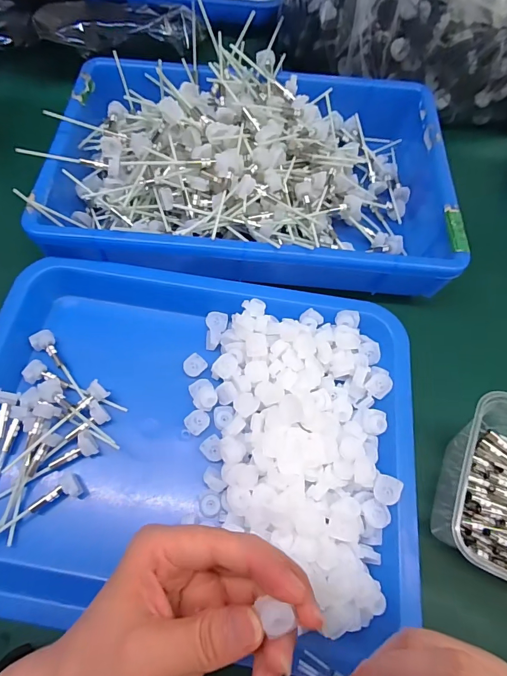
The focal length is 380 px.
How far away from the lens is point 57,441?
0.886ft

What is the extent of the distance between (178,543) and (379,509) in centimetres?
15.5

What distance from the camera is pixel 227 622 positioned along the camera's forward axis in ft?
0.495

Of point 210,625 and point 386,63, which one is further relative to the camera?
point 386,63

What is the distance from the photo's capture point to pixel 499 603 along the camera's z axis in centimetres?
27.2

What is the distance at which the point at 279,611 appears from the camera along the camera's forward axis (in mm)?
153

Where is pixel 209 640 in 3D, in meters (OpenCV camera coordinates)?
(-0.019, 0.126, 0.149)

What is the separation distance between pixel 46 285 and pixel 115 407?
5.02 inches

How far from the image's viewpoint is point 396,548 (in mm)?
251

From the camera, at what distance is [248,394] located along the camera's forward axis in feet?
0.972

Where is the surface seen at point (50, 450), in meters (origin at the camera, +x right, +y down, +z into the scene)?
(-0.153, 0.086, 0.269)

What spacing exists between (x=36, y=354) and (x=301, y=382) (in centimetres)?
22.0

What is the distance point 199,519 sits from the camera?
263mm

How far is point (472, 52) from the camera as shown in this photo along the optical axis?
1.437 ft

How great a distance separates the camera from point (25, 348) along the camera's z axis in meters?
0.301

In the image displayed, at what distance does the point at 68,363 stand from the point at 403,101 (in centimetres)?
43.2

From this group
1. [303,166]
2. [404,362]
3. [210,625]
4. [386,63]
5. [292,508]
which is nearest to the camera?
[210,625]

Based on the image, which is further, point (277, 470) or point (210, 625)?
point (277, 470)

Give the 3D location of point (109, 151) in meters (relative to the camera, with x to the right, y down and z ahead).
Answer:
(-0.137, -0.170, 0.357)

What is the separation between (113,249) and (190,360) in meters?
0.118

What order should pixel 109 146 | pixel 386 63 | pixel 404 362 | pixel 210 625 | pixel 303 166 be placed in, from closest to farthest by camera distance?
pixel 210 625 < pixel 404 362 < pixel 109 146 < pixel 303 166 < pixel 386 63

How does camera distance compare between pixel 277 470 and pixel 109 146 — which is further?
pixel 109 146

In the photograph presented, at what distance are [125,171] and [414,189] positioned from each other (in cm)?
29.2
